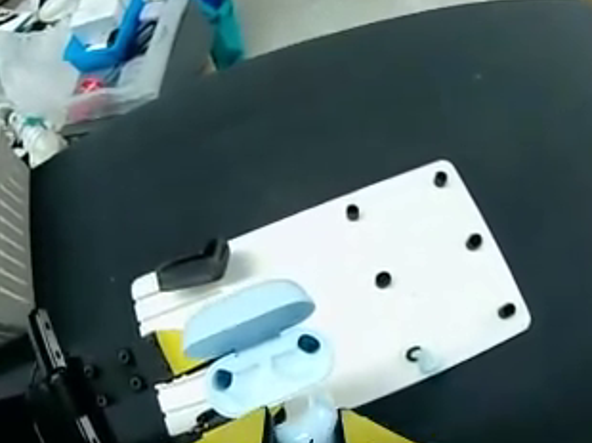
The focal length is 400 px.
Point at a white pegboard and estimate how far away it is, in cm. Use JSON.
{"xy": [453, 304], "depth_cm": 29.3}
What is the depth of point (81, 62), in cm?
58.5
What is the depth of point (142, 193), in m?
0.371
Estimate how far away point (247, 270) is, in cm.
32.2
